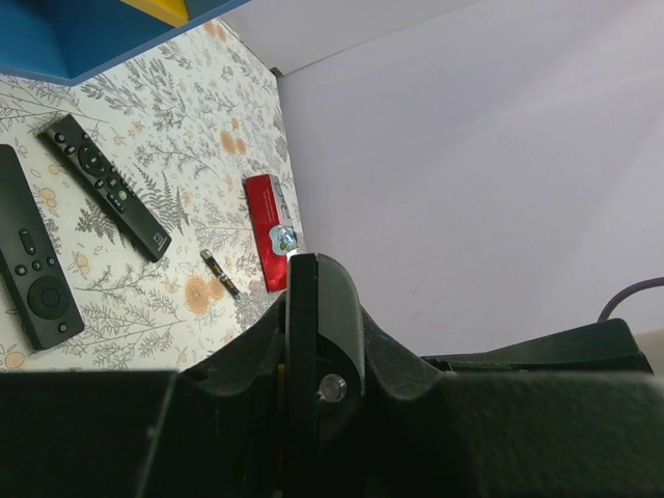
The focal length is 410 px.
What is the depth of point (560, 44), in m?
0.748
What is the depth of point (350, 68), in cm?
88.6
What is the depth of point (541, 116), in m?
0.751
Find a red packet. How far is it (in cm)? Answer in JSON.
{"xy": [268, 210], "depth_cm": 63.7}
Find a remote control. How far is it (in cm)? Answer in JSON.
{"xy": [65, 137], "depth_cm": 34.0}
